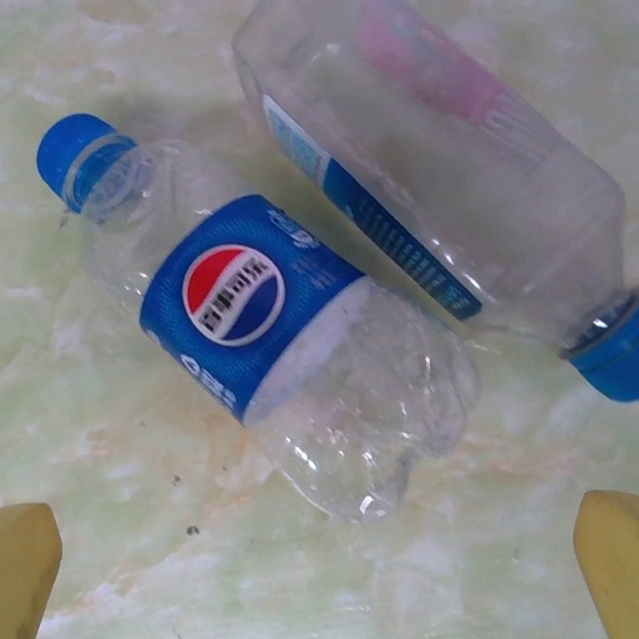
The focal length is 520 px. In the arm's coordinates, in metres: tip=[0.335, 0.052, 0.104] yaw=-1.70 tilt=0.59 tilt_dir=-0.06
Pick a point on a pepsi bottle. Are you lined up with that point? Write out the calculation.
Pepsi bottle: pixel (262, 333)
Going straight down, the gripper lands at: (321, 490)
Error right in the image: about -0.014 m
Error up in the image: about 0.039 m
Image right, in the arm's axes = (cos(yaw), sin(yaw)) = (cos(-1.70), sin(-1.70)) = (-0.129, -0.992)
Image up, in the arm's axes = (-sin(yaw), cos(yaw)) = (0.992, -0.129)
Move = error right * image right + error up * image up = -0.014 * (-0.129, -0.992) + 0.039 * (0.992, -0.129) = (0.040, 0.009) m
New position = tip + move = (0.335, 0.052) + (0.040, 0.009) = (0.375, 0.061) m
Distance to move = sqrt(0.040^2 + 0.009^2) = 0.041 m
Lined up (within 0.02 m)? 0.041 >= 0.02, so no
